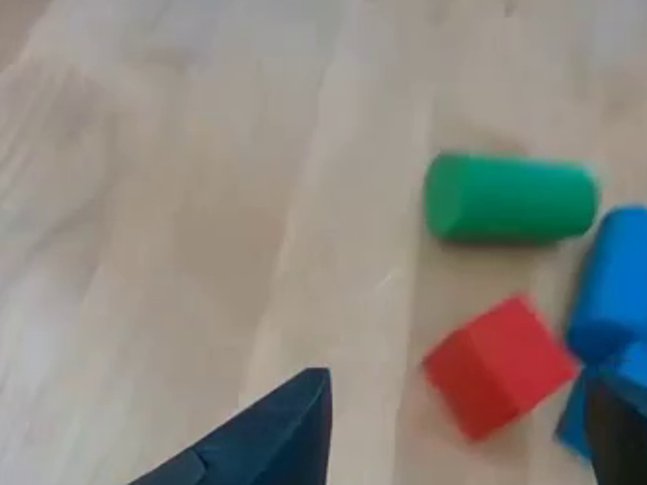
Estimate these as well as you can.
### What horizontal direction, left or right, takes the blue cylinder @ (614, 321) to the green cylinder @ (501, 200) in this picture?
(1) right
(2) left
2

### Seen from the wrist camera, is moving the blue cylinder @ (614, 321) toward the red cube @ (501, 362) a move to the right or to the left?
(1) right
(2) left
2

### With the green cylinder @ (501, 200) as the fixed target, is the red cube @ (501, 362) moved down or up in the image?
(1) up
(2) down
1

